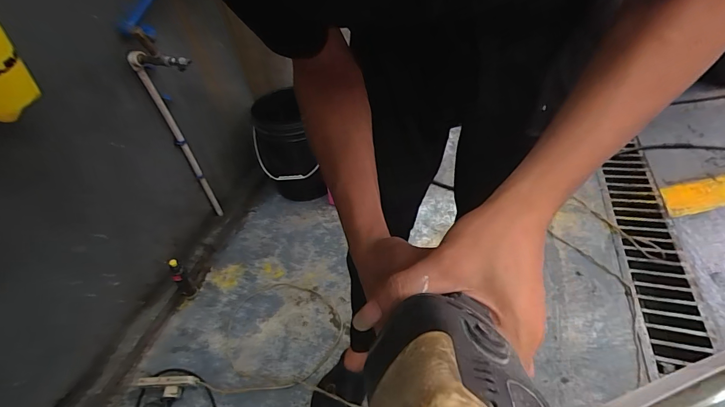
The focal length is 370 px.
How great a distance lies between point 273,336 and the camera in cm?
109.7

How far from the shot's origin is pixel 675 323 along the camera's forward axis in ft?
3.493

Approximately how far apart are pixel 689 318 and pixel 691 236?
33.1 cm

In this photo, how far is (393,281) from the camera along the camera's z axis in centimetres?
23.6

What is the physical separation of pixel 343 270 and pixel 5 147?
0.894 meters

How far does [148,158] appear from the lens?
1.105 meters

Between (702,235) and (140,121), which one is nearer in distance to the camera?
(140,121)

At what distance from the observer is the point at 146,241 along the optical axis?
1.136 meters

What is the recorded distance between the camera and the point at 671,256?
1183 mm

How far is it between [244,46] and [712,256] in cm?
175.0

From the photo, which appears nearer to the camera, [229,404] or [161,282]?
[229,404]

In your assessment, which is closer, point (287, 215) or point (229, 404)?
point (229, 404)

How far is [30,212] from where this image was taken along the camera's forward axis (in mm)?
808

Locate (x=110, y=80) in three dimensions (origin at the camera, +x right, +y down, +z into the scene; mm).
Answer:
(-691, -338, 1028)

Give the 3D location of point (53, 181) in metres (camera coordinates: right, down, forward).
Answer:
(-0.722, -0.052, 0.873)

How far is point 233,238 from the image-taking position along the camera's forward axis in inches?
55.30

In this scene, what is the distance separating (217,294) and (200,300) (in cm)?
5.8

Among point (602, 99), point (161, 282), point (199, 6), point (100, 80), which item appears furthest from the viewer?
point (199, 6)

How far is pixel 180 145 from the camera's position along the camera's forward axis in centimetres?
119.6

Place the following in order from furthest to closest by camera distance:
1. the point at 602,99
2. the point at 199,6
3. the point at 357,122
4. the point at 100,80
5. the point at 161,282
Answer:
1. the point at 199,6
2. the point at 161,282
3. the point at 100,80
4. the point at 357,122
5. the point at 602,99

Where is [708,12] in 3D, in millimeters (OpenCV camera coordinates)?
(237, -131, 257)

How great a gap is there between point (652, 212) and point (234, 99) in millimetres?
1605

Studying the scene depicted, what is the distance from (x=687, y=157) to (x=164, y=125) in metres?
1.953
